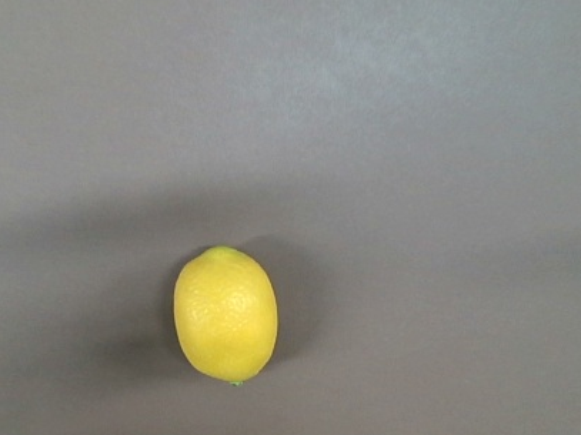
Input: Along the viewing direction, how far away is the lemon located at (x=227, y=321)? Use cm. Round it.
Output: 33 cm
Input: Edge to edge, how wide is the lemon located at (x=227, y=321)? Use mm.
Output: 63 mm
